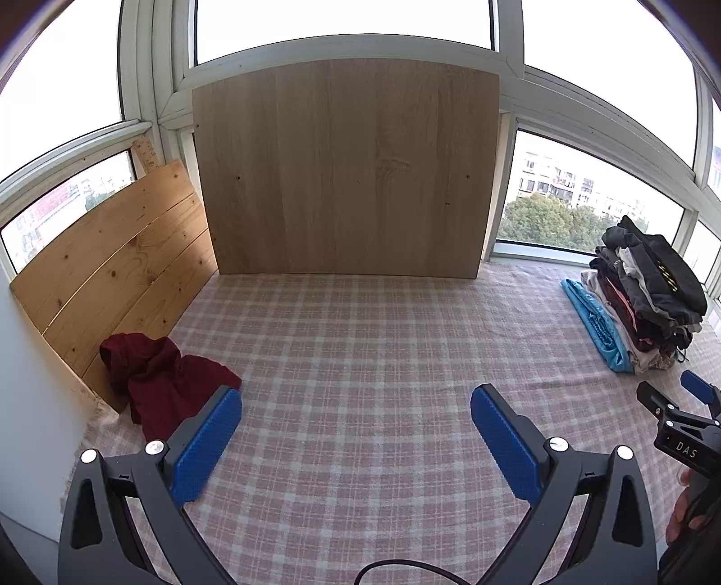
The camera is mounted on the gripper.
Distance of the board located at (347, 171) from the lens, in mm? Tell me briefly. Around 427 mm.
How far off is the garment located at (167, 383) from whoever took this picture, in mm? Tell me briefly. Around 302 mm.
Find the distance between the spot at (454, 159) and the camera. [mm] Tell me briefly. Depth: 398 mm.
How long would a straight line from the board located at (347, 171) to the garment located at (167, 383) be, in mm? Answer in a sentence. That's roughly 427 mm.
When you look at this picture and think about how far things are from the camera, which would you say is nearer, the spot at (578, 420) or the spot at (184, 223)? Answer in a sentence. The spot at (578, 420) is the nearer one.
What's the depth to the spot at (434, 294), in mm? Tell me briefly. Roughly 493 mm from the viewpoint.
